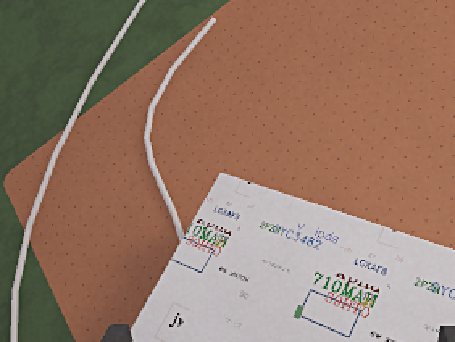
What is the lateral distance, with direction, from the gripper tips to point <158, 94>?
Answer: 3.5 inches to the left
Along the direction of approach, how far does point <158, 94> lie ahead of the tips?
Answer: 8.0 inches
